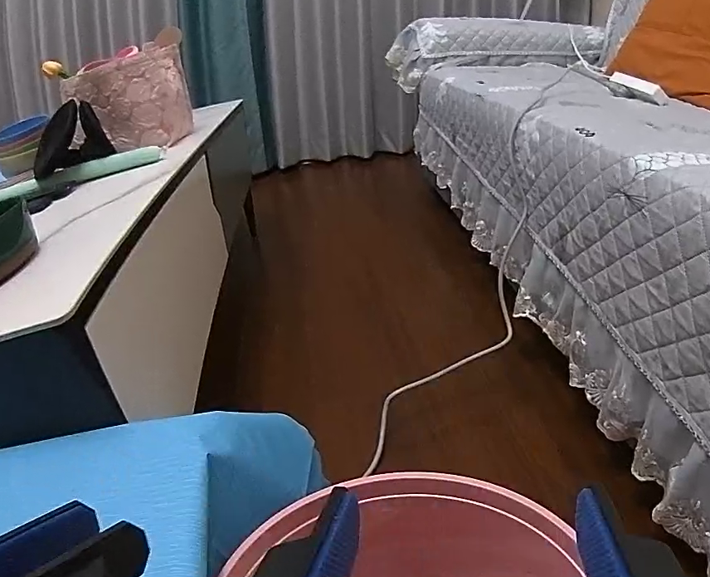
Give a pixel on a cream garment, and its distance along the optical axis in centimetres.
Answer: Not in view
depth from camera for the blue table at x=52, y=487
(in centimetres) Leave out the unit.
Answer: 30.3
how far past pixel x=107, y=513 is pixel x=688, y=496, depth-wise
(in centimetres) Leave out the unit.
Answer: 13.0
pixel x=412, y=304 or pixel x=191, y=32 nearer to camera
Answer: pixel x=412, y=304
